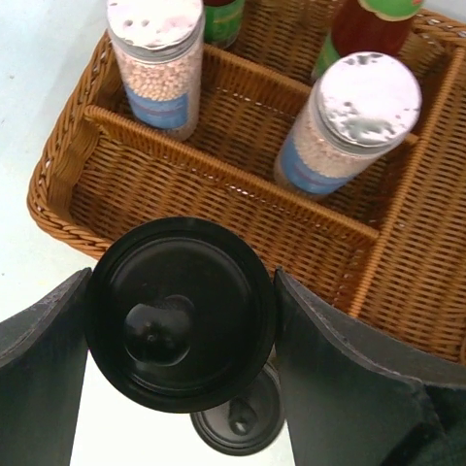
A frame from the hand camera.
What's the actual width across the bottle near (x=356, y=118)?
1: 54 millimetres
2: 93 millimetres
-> 1
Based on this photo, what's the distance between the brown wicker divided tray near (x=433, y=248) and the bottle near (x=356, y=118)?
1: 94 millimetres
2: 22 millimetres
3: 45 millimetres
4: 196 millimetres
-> 4
